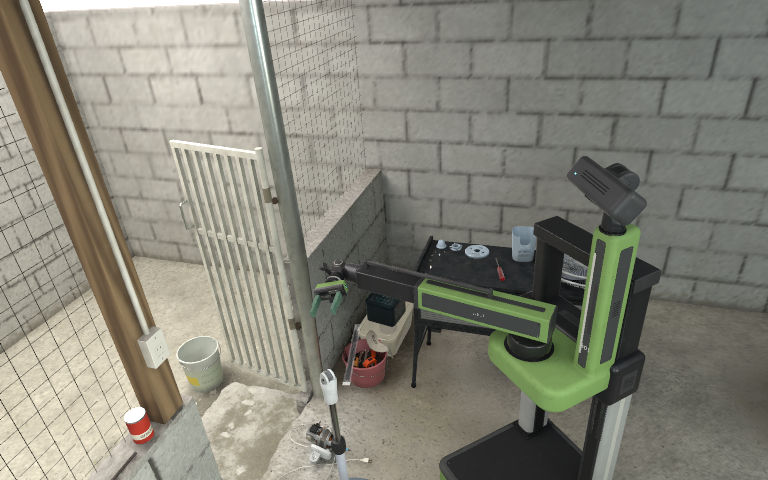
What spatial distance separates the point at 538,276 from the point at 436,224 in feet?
6.00

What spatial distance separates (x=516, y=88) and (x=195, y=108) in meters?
2.31

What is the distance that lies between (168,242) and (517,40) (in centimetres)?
336.0

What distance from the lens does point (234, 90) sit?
3.65 meters

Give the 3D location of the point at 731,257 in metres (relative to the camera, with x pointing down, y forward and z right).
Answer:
(0.107, 3.157, 2.117)

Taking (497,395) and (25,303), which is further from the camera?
(25,303)

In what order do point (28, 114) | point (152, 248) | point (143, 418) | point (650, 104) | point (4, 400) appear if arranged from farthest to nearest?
point (152, 248)
point (4, 400)
point (650, 104)
point (143, 418)
point (28, 114)

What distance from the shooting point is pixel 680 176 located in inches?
118.90

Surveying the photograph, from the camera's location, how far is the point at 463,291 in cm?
175.2

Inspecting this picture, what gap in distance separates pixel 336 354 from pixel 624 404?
1.76 metres

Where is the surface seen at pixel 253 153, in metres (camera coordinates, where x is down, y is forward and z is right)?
(-0.369, 2.210, -0.556)

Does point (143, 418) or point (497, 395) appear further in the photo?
point (497, 395)

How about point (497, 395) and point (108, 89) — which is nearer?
point (497, 395)

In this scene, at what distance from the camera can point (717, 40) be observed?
104.31 inches

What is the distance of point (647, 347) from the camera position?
10.051 feet

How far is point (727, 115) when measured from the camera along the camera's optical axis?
2798mm

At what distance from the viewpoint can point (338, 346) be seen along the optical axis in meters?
3.15

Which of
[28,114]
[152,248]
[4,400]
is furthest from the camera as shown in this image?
[152,248]

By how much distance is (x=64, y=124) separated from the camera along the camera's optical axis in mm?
1267

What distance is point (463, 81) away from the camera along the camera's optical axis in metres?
3.13

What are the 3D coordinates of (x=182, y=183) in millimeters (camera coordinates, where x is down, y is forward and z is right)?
(-277, 2539, -987)

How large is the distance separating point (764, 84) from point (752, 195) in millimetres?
629

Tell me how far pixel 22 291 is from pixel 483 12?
3.74 meters
